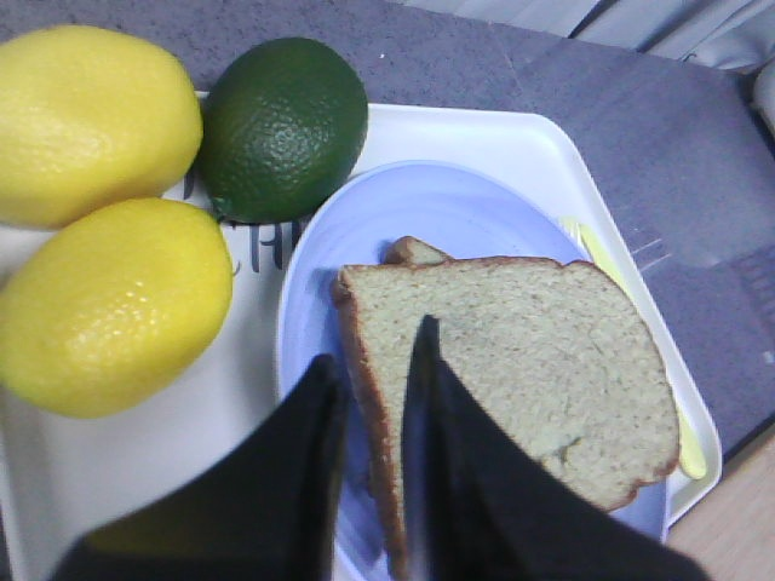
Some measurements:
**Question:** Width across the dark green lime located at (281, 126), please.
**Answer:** 6.7 centimeters wide.

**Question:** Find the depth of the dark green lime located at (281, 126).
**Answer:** The depth is 22.6 centimeters.

